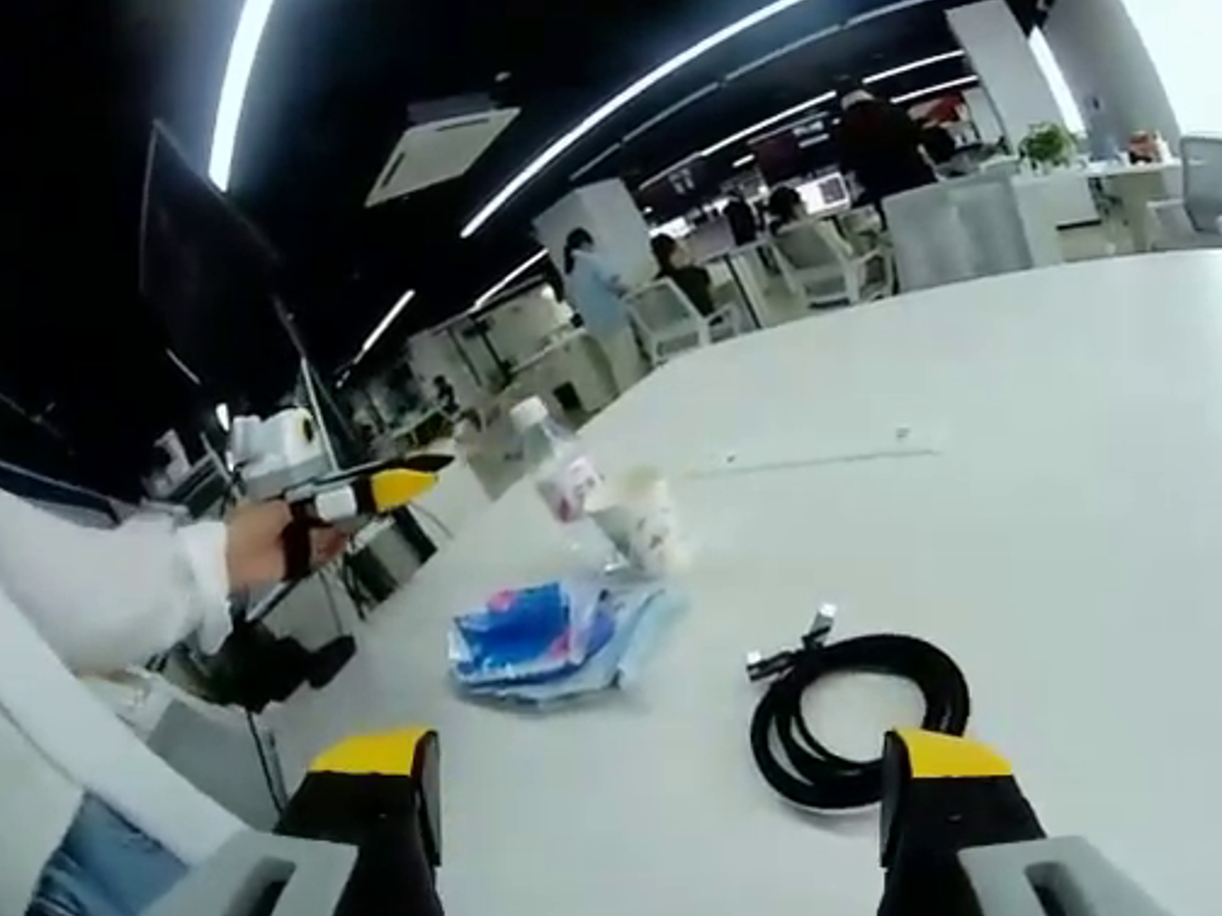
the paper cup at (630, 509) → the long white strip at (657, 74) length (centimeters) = 458
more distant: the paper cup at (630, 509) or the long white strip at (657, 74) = long white strip
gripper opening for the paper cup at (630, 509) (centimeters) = 6
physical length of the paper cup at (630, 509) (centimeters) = 9
